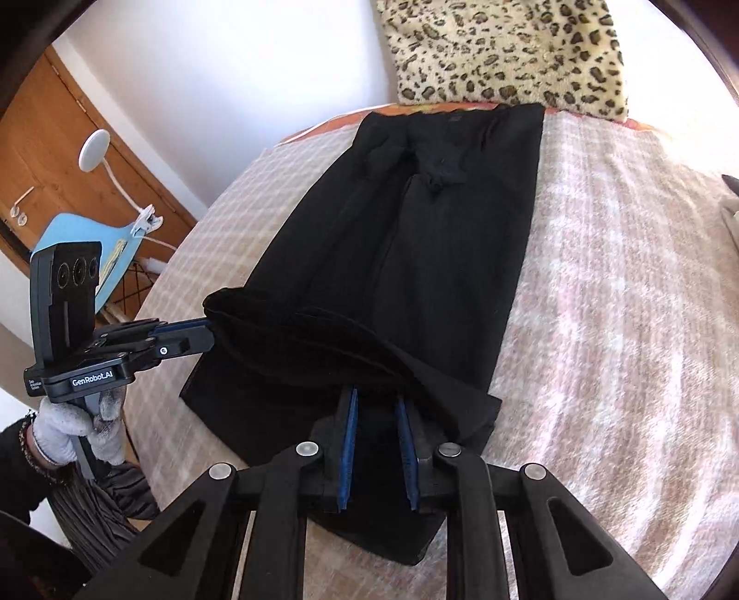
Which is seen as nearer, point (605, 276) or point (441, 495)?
point (441, 495)

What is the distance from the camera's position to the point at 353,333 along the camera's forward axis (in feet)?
0.43

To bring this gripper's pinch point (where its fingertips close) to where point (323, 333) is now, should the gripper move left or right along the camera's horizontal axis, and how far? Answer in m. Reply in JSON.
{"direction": "left", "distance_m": 0.026}

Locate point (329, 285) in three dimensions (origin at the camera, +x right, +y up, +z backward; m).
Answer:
(-0.030, 0.024, -0.193)

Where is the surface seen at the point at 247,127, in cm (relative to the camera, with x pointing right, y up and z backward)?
(-41.3, 64.2, -71.7)

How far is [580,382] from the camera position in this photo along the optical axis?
108 mm

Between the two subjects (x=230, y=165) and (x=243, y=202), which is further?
(x=230, y=165)

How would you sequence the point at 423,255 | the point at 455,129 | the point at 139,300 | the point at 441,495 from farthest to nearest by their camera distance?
the point at 139,300 > the point at 455,129 > the point at 423,255 > the point at 441,495

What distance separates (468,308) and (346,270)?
89mm

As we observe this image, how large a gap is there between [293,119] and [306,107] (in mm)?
73

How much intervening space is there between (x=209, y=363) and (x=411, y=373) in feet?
0.59

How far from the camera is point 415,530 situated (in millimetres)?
99

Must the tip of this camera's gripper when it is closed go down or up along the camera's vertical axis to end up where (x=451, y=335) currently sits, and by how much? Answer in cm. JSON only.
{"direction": "up", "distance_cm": 2.9}

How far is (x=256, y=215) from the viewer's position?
0.34 metres

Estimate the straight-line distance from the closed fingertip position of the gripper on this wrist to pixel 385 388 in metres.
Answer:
0.01

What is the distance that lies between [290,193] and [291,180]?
0.04 meters

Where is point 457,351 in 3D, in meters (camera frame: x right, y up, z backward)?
(0.042, -0.015, -0.135)

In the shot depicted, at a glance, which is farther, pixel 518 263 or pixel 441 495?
pixel 518 263

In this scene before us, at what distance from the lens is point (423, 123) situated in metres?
0.26

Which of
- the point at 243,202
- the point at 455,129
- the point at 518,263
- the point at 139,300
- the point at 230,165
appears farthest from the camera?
the point at 230,165

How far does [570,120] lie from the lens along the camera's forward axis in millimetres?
209

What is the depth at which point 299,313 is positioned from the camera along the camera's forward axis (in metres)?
0.15

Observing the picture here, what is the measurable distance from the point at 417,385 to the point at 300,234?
0.19 metres

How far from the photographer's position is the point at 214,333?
0.617ft

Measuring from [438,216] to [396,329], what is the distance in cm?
8.9

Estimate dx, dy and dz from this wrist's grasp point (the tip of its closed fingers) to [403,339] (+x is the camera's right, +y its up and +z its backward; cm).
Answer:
(1.5, 2.7, -1.8)

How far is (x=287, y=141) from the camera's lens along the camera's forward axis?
50.8cm
